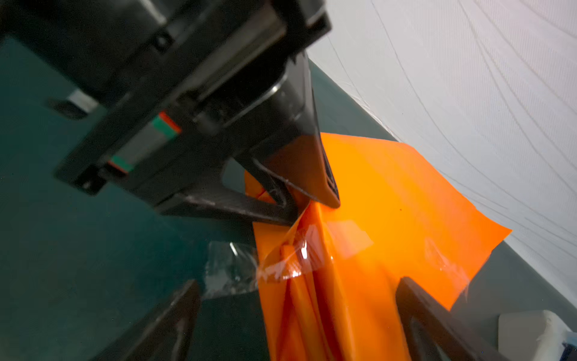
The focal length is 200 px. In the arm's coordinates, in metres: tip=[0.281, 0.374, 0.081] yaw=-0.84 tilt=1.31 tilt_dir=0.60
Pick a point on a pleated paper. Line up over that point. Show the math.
Pleated paper: pixel (359, 281)
Where the gripper would land: (247, 326)
Offset right in the image ≈ 0.029 m
Offset up in the image ≈ 0.006 m
Image right, in the arm's axes = (cos(yaw), sin(yaw)) = (cos(-0.84), sin(-0.84)) = (0.667, -0.745)
Image up, in the arm's axes = (-sin(yaw), cos(yaw)) = (0.745, 0.667)
Move = offset right · image right + offset up · image up = 0.029 · (0.667, -0.745) + 0.006 · (0.745, 0.667) = (0.024, -0.018) m
Goal = tip + move = (0.281, 0.374) + (0.024, -0.018) = (0.305, 0.356) m
Length of the move = √(0.024² + (-0.018)²) = 0.030 m
Lined up before moving (within 0.02 m)? 0.030 ≥ 0.02, so no
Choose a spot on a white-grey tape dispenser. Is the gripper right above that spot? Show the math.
White-grey tape dispenser: pixel (530, 335)
Where the gripper would land: (247, 326)
Offset right in the image ≈ 0.304 m
Offset up in the image ≈ 0.017 m (measured parallel to the ground, though from here the point appears below the landing spot)
Image right, in the arm's axes = (cos(yaw), sin(yaw)) = (cos(-0.84), sin(-0.84)) = (0.667, -0.745)
Image up, in the arm's axes = (-sin(yaw), cos(yaw)) = (0.745, 0.667)
Move = offset right · image right + offset up · image up = 0.304 · (0.667, -0.745) + 0.017 · (0.745, 0.667) = (0.215, -0.215) m
Goal = tip + move = (0.281, 0.374) + (0.215, -0.215) = (0.496, 0.159) m
Length of the move = √(0.215² + (-0.215)²) = 0.304 m
Lined up (within 0.02 m)? 0.304 ≥ 0.02, so no
